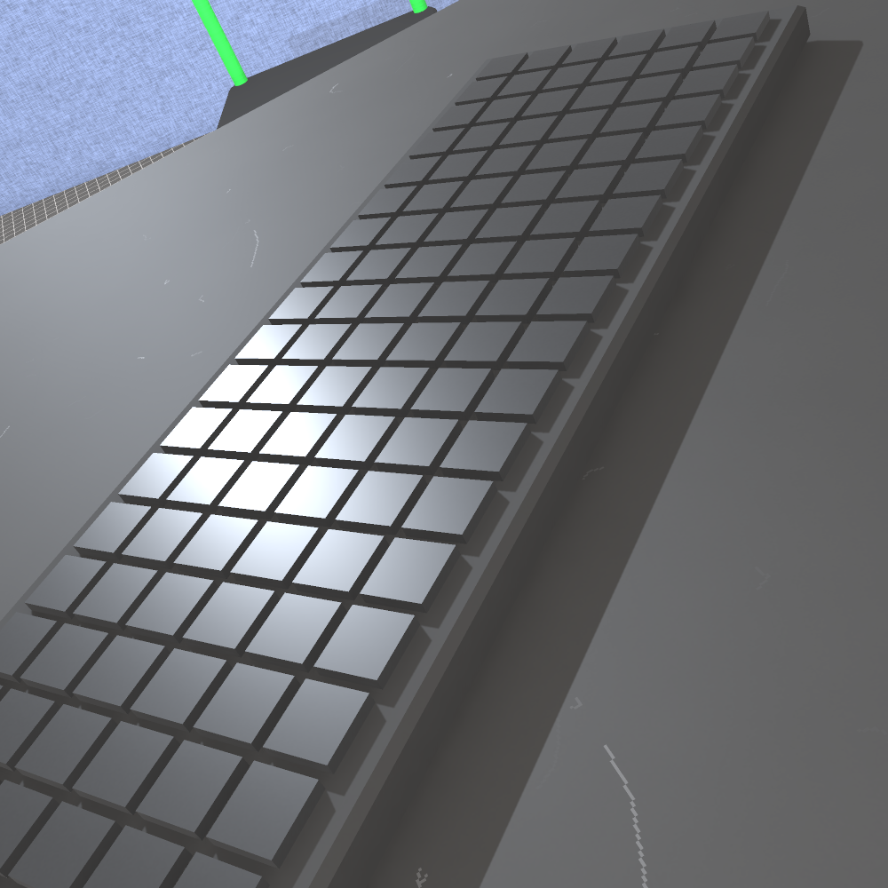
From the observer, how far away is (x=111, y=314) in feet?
1.399

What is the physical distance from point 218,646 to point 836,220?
0.646ft

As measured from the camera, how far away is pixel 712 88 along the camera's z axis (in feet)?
1.127

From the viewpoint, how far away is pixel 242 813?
0.643 ft

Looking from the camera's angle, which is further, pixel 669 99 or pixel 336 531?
pixel 669 99

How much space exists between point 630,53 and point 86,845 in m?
0.313

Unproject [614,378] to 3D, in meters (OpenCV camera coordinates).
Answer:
(0.042, -0.016, 0.266)

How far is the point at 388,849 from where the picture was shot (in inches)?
7.86

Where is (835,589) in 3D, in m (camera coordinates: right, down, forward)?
(0.074, 0.028, 0.206)

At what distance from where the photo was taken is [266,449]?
0.282 m

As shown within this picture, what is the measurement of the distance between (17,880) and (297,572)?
8.2cm

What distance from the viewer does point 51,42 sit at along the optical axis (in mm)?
3300

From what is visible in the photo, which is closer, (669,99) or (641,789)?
(641,789)

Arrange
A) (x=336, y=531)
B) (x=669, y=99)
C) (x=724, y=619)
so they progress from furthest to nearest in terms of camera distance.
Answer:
(x=669, y=99) > (x=336, y=531) > (x=724, y=619)

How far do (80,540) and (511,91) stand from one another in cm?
23.0

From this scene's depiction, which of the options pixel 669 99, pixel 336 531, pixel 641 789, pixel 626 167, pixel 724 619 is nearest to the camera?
pixel 641 789

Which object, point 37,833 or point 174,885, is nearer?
point 174,885

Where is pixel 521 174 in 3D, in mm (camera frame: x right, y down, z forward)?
(25, -87, 353)

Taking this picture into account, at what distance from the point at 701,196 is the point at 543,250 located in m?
0.047

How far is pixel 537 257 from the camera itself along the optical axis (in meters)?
0.305

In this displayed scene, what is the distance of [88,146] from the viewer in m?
3.506

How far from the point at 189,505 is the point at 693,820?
5.96 inches

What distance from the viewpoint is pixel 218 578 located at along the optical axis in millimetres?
255
